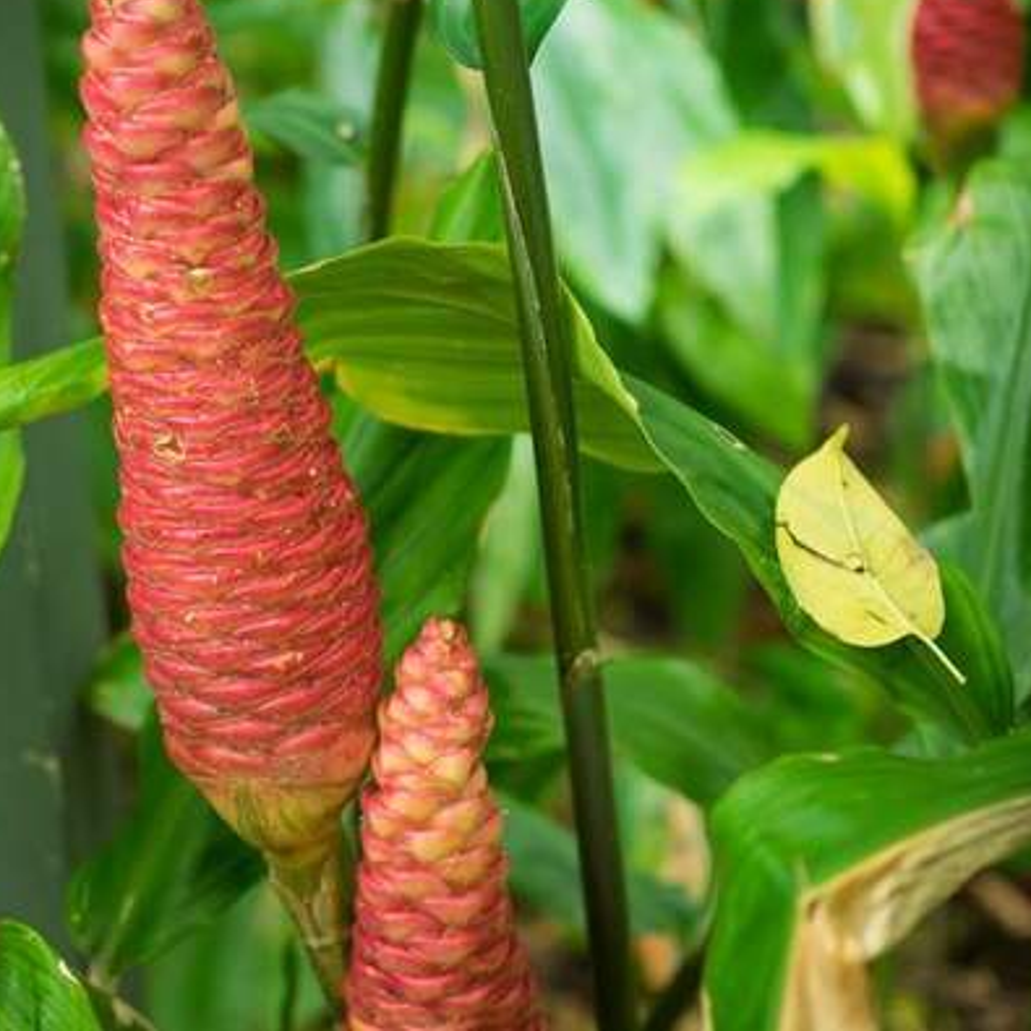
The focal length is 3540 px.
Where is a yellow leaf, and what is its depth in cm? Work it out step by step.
Location: (854, 557)
Endpoints: (794, 468), (959, 682)
Apparent size = √((959 - 794)² + (682 - 468)²) = 270 px
Physical size ≈ 7.9 cm
Depth = focal length × physical size / apparent size = 3540 × 7.9 / 270 = 103.6 cm
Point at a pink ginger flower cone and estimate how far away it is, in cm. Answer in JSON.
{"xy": [967, 50], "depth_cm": 146.5}
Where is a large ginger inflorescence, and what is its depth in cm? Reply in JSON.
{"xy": [223, 439], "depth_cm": 100.9}
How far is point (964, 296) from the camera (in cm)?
129.7
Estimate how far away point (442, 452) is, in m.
1.255
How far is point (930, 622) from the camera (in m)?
1.059
